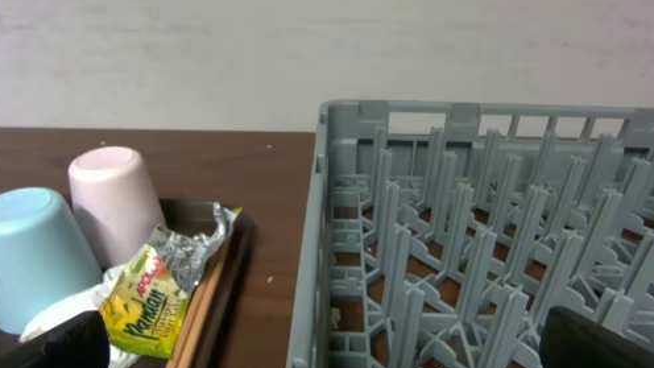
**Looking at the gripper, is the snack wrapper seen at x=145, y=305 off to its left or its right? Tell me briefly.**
That's left.

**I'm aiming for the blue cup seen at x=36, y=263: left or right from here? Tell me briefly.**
Left, that's it.

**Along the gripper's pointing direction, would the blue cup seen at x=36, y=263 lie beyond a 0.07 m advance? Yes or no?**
Yes.

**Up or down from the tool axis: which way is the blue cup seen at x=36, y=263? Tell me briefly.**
Shift down.

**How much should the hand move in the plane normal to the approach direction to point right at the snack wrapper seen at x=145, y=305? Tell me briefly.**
Move 0.126 m to the left and 0.127 m down.

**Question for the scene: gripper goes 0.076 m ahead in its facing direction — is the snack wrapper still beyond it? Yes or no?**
Yes.

